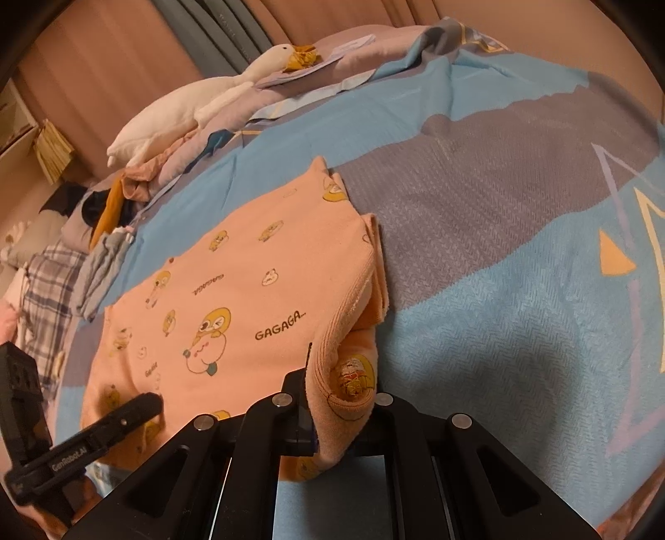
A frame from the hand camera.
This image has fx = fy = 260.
**Question:** Pick the farther one: pixel (373, 185) or the white goose plush @ (200, 104).
**Answer:** white goose plush @ (200, 104)

**Question:** Estimate how far from the lens pixel (466, 343) is. (in meters)
**Answer:** 0.101

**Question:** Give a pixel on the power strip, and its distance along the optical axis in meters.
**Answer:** No power strip in view.

